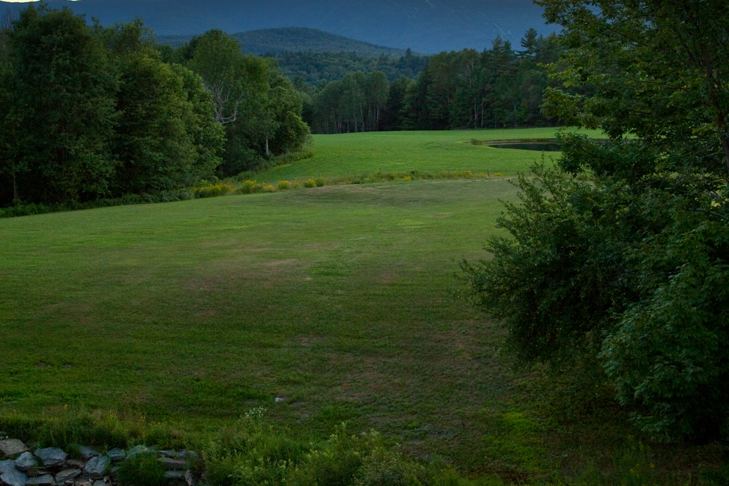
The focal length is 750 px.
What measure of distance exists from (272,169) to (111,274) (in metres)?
53.9

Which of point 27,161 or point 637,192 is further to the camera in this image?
point 27,161

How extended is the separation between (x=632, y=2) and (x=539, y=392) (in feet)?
30.0

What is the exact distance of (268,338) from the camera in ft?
67.0

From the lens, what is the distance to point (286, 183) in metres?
58.8

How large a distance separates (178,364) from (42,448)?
4559 mm

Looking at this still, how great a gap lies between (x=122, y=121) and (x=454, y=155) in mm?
34202

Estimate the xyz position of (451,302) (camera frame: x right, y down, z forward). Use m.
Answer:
(2.46, 1.67, 22.43)

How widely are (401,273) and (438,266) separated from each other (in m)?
1.33

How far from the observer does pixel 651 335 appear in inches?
388

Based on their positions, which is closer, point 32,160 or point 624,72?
point 624,72

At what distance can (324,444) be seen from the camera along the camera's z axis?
14.6 m

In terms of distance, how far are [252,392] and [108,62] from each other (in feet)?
139

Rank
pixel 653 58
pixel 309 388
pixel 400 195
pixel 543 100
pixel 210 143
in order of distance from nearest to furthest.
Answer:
pixel 653 58 → pixel 543 100 → pixel 309 388 → pixel 400 195 → pixel 210 143

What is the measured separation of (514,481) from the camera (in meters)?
14.0

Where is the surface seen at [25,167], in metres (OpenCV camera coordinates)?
(-23.58, -5.22, 49.46)

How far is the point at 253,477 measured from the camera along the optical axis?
13448mm

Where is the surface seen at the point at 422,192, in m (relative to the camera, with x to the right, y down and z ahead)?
(3.47, -3.18, 46.65)

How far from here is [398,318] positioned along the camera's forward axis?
70.7 ft

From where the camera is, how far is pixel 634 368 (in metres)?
10.3

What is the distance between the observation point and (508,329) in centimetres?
1993

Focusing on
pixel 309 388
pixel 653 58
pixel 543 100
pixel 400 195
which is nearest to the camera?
pixel 653 58

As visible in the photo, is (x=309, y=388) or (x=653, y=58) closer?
(x=653, y=58)
